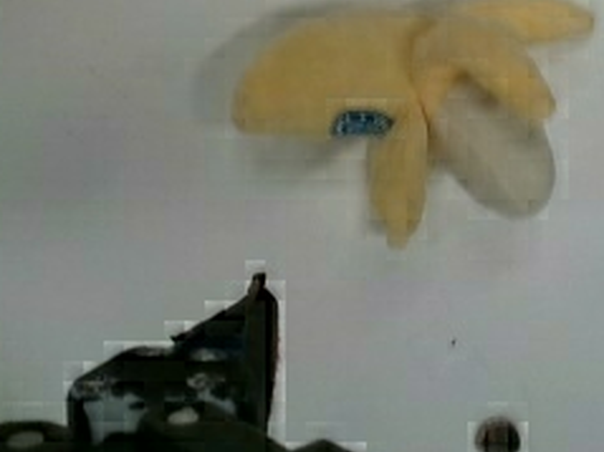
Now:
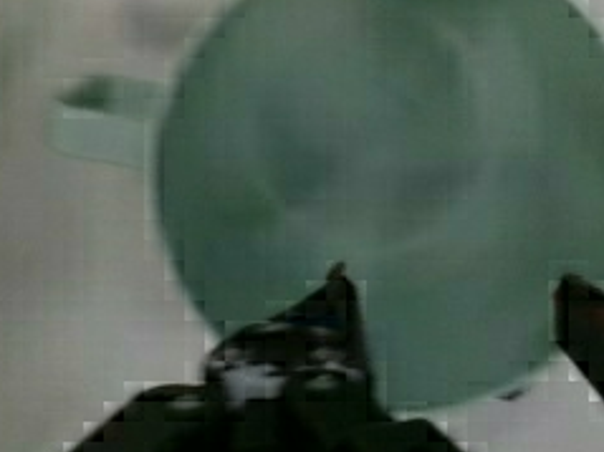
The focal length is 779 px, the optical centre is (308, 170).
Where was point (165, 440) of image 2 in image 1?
on the gripper
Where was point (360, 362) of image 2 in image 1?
on the gripper
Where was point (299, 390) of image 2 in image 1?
on the gripper
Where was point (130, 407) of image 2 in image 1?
on the gripper
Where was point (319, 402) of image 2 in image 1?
on the gripper
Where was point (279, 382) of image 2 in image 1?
on the gripper
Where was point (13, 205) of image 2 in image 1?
out of view
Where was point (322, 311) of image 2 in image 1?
on the gripper
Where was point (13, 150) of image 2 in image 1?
out of view
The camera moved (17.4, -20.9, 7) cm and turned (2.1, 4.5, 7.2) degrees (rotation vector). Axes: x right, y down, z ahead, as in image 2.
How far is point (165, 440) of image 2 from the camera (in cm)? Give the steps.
Same point in image 1: it moves with the camera, so can't triangulate
Depth by eye ≈ 9.5 cm
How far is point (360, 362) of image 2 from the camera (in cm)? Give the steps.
Same point in image 1: it moves with the camera, so can't triangulate
Depth by eye ≈ 12.2 cm
